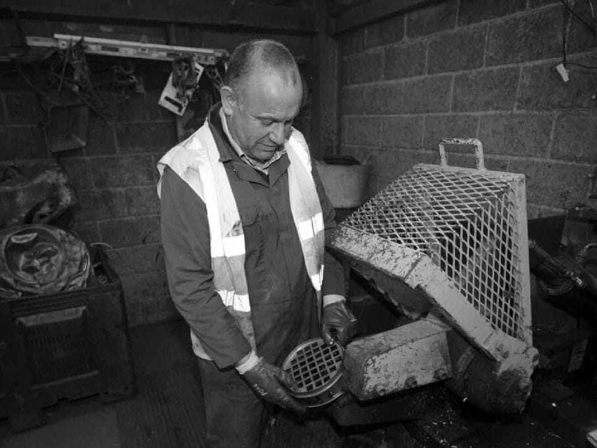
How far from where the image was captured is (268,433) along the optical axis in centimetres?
169

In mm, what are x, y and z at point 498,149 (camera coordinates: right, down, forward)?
(979, -367, 1953)

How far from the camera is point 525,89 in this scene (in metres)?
1.80

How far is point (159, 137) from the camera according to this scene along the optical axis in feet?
9.35

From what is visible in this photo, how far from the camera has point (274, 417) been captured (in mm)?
1769

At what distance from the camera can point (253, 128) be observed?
117 centimetres

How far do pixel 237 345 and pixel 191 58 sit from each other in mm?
1995

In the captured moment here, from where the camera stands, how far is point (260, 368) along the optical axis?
1.21 m

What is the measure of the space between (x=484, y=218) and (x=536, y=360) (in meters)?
0.45

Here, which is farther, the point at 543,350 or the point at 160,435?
the point at 160,435

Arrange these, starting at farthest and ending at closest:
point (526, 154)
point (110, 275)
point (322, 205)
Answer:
point (110, 275) → point (526, 154) → point (322, 205)

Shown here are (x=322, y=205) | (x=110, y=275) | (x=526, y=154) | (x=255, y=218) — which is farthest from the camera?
(x=110, y=275)

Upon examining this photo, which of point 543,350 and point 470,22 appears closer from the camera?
point 543,350

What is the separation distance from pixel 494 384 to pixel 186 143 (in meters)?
1.13

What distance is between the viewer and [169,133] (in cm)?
287

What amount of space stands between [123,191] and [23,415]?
147cm

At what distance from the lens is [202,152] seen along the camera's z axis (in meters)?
1.22

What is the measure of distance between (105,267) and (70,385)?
2.16 ft

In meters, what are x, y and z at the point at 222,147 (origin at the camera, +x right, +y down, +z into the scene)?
(-0.24, -0.24, 1.24)

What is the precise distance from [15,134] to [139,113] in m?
0.75

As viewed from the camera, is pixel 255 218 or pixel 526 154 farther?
pixel 526 154

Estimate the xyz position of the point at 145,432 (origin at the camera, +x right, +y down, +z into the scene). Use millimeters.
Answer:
(-792, 1083, 2047)

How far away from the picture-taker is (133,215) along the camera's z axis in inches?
114
